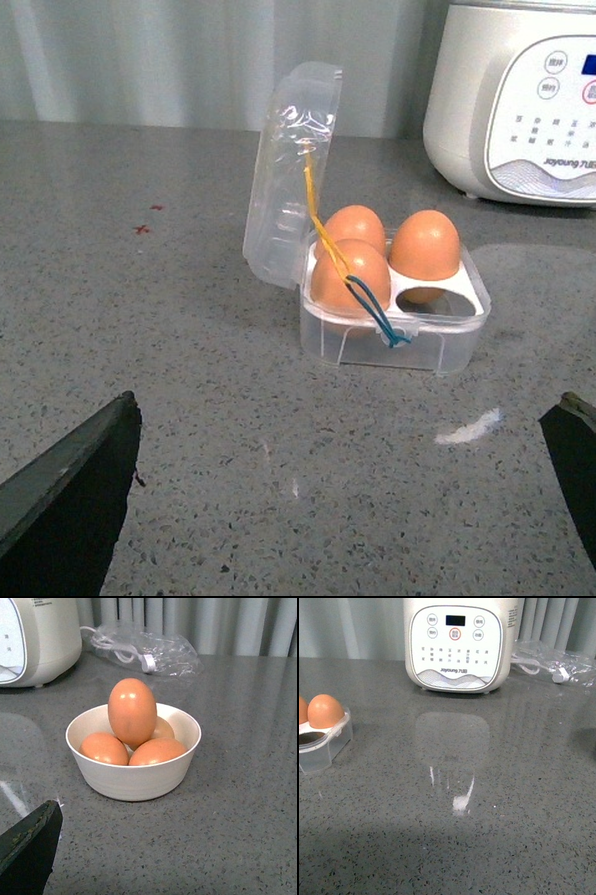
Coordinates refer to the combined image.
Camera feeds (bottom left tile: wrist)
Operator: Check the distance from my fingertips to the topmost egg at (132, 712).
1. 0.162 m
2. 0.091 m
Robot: 1
